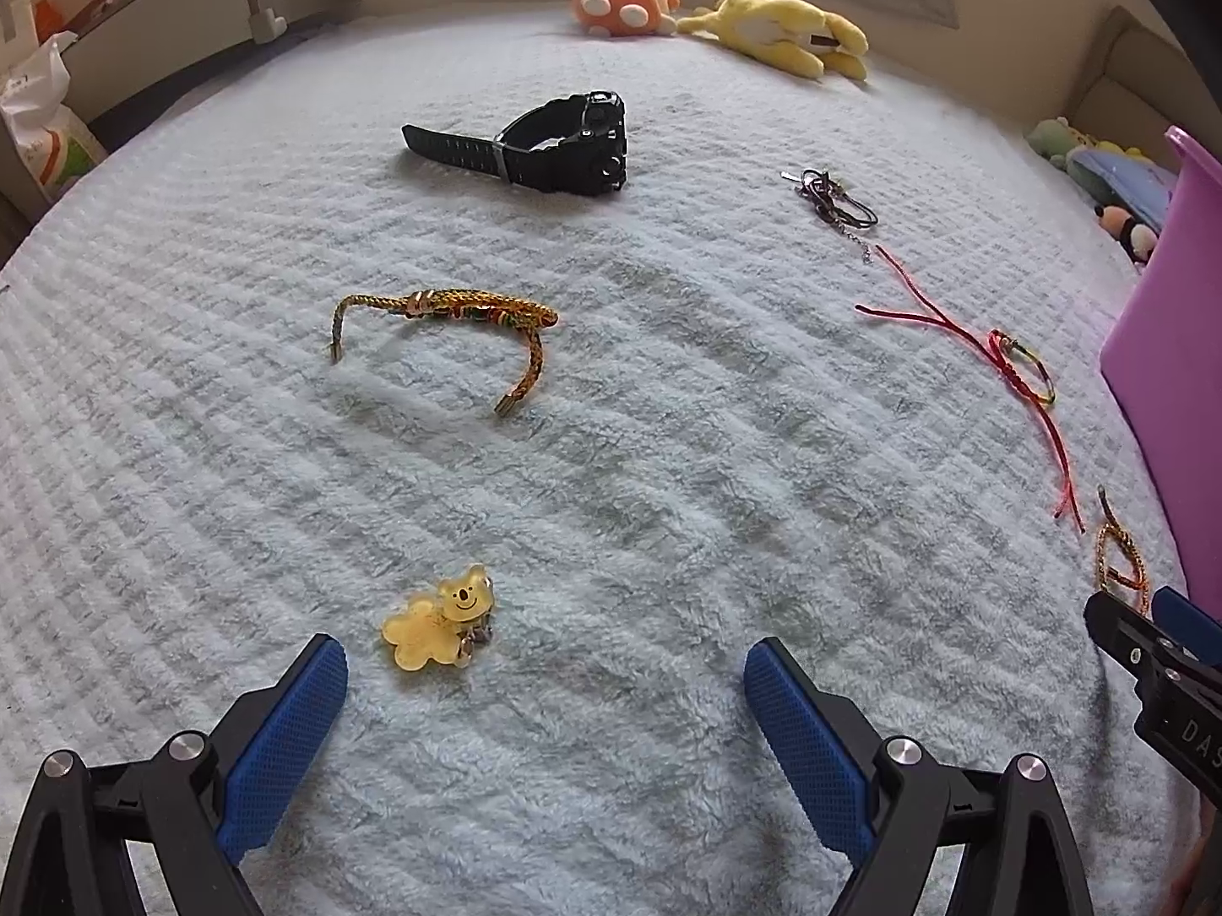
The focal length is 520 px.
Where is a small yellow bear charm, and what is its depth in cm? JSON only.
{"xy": [441, 627], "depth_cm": 11.5}
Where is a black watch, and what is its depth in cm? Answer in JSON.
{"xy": [586, 163], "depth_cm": 20.0}
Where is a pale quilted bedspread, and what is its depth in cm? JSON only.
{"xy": [135, 486], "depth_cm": 14.1}
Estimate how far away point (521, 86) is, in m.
0.309
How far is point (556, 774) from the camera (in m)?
0.101
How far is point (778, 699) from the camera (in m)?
0.092
